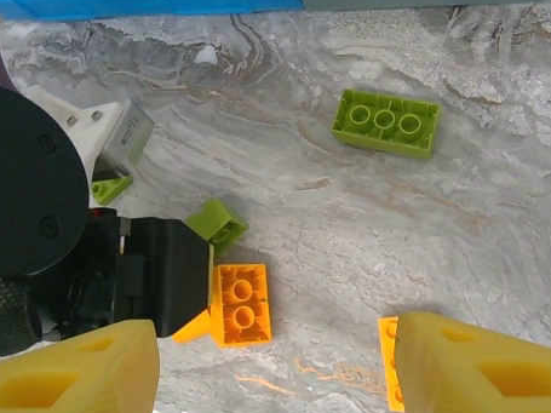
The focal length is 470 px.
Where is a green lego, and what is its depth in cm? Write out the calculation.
Location: (386, 122)
Opposite edges: (337, 113), (435, 132)
Span in pixels = √((435 - 337)² + (132 - 113)²) = 100 px
Actual span ≈ 6.4 cm
Depth = focal length × actual span / span in pixels = 470 × 6.4 / 100 = 30.1 cm
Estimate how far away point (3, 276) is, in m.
0.12
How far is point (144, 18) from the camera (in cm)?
43.0
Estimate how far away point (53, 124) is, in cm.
14.8
